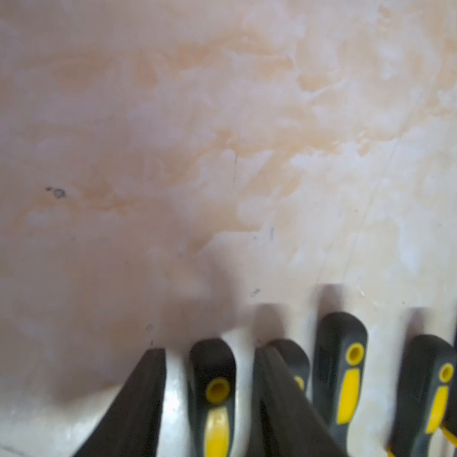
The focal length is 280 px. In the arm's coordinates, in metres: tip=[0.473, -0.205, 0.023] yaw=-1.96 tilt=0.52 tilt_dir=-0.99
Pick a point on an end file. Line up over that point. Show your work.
End file: pixel (213, 390)
Spot straight below the gripper: (208, 362)
Gap right in the image ≈ 0.001 m
Gap up in the image ≈ -0.007 m
Image right, in the arm's axes = (cos(yaw), sin(yaw)) = (cos(-1.96), sin(-1.96)) = (-0.379, -0.925)
Image up, in the arm's axes = (-sin(yaw), cos(yaw)) = (0.925, -0.379)
Move = gap right × image right + gap up × image up = 0.001 × (-0.379, -0.925) + (-0.007) × (0.925, -0.379) = (-0.007, 0.002) m
Target = tip + move = (0.473, -0.205) + (-0.007, 0.002) = (0.466, -0.203) m
Length of the move = √((-0.007)² + 0.002²) = 0.007 m
Lined up to begin with (within 0.02 m)? 0.007 < 0.02, so yes
